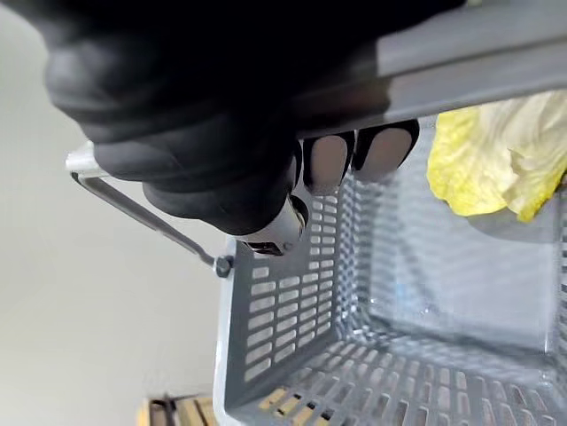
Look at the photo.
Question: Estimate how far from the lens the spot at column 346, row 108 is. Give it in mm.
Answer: roughly 66 mm

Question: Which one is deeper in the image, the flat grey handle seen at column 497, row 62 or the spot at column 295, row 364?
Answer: the spot at column 295, row 364

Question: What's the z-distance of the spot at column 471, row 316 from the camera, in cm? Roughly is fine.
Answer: roughly 29 cm

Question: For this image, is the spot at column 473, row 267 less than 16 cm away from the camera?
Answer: no

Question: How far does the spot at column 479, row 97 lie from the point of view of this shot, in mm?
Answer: roughly 60 mm

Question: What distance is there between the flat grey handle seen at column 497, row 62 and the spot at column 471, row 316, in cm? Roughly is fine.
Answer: roughly 32 cm

